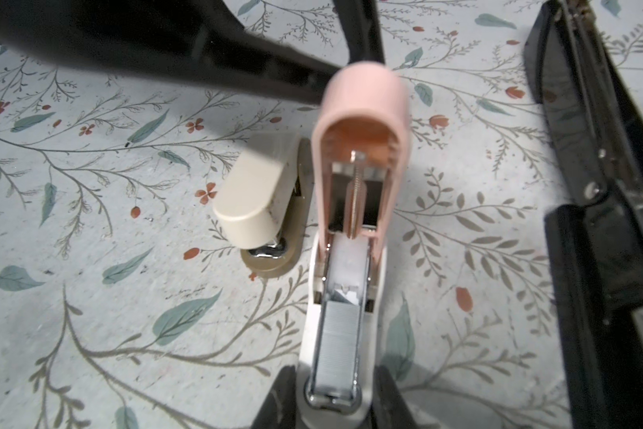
the small beige stapler at (253, 200) separation from fingertips: 7 centimetres.
remaining end effector advance to the long black stapler at (609, 229): 2 centimetres.
Hand cam up/down from the tool axis for the long black stapler at (609, 229): Up.
the long black stapler at (609, 229) left-right relation to gripper: Right.
